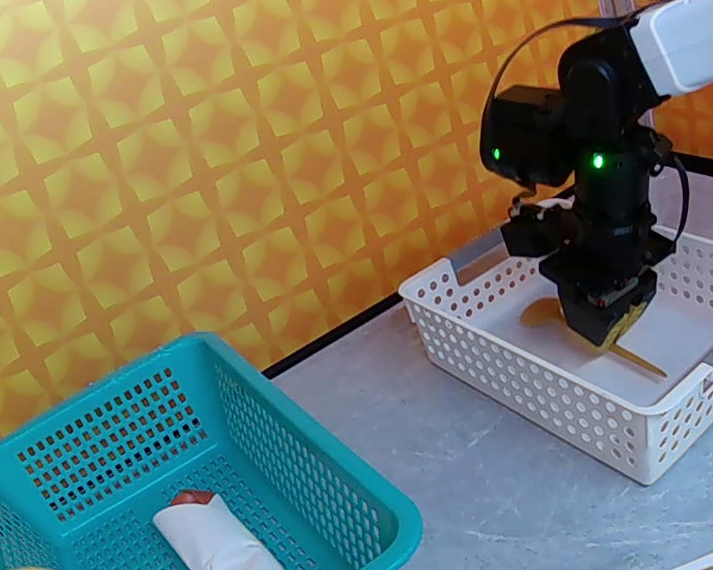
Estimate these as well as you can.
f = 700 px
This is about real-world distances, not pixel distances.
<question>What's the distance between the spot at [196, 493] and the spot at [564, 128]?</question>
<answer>~40.3 centimeters</answer>
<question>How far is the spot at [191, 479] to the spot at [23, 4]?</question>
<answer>~44.9 centimeters</answer>
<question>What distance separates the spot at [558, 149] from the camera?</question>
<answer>~47.8 centimeters</answer>
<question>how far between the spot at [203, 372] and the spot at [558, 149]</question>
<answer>~35.6 centimeters</answer>
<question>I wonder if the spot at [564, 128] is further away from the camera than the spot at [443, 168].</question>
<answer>no</answer>
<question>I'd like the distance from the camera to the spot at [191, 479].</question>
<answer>~60.1 centimeters</answer>
